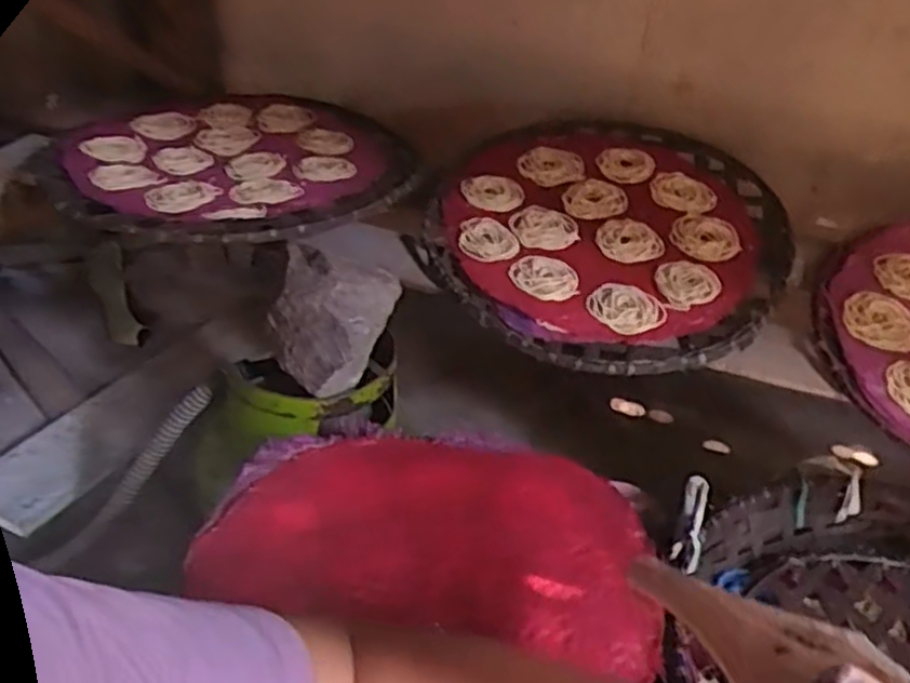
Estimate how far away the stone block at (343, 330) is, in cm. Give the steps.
Opposite edges: (349, 259), (306, 391)
Actual size ~ 13.7 cm
Size in the image = sqrt((349 - 306)**2 + (391 - 259)**2) = 139 px
Focal length ~ 790 px
Depth = focal length * actual size / size in the image = 790 * 13.7 / 139 = 77.9 cm
